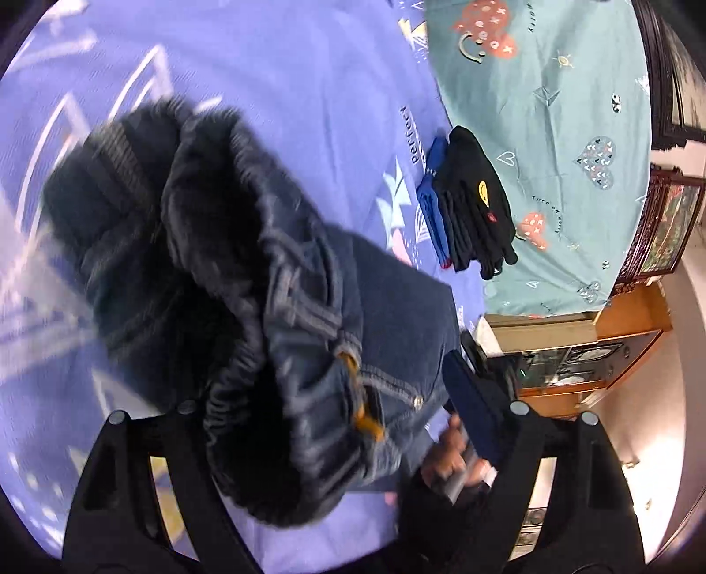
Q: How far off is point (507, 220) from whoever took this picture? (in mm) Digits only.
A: 514
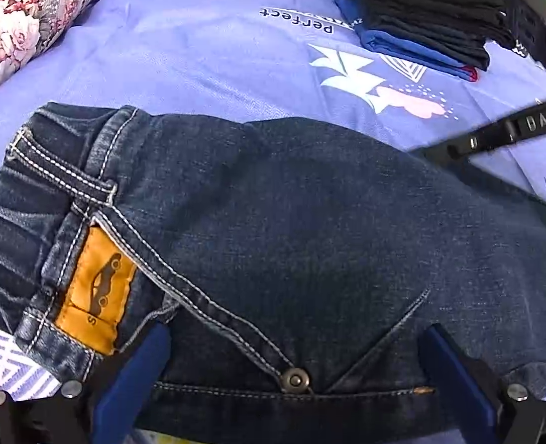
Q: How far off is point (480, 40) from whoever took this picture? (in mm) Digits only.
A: 327
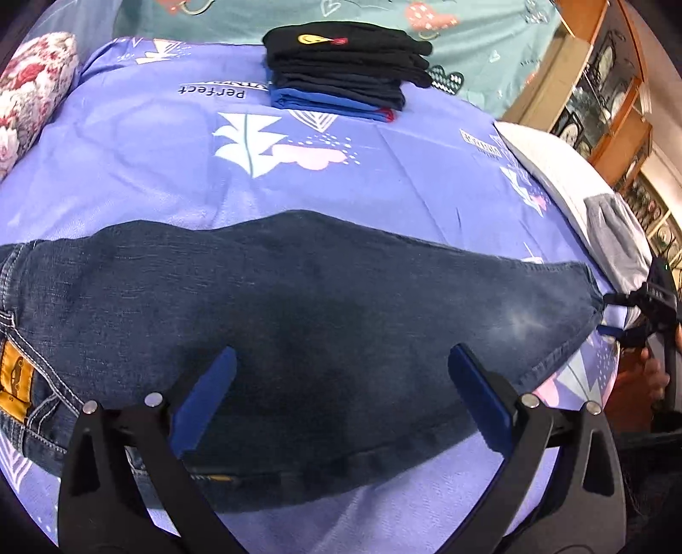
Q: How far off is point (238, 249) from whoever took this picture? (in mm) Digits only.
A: 151
